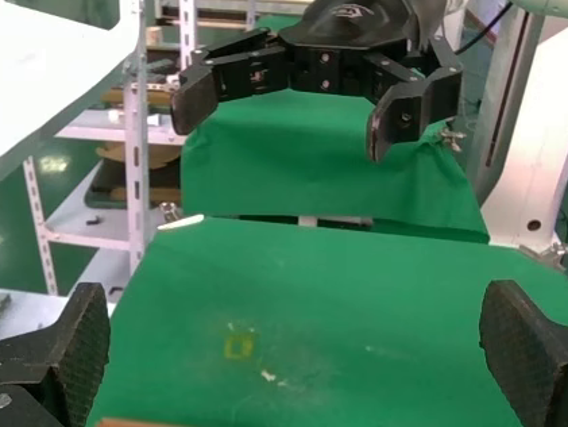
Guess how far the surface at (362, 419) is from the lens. approx. 0.59 m
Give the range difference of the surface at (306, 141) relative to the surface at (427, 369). approx. 0.73 m
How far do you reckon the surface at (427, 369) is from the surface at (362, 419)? approx. 0.11 m
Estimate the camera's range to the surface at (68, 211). approx. 1.77 m
